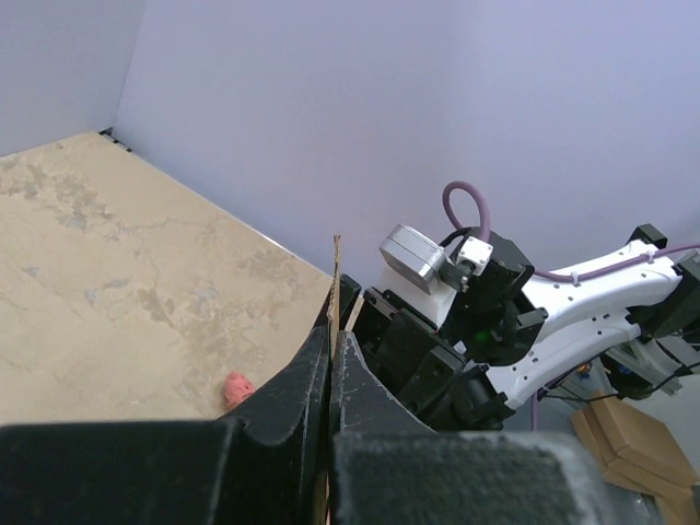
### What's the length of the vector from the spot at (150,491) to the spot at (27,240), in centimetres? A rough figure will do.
66 cm

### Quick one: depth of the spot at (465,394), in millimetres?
580 mm

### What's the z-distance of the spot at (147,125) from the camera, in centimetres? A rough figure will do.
82 cm

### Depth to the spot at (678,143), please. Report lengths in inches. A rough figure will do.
26 in

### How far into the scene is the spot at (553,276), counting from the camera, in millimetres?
450 mm

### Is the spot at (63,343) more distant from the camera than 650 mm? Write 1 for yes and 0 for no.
0

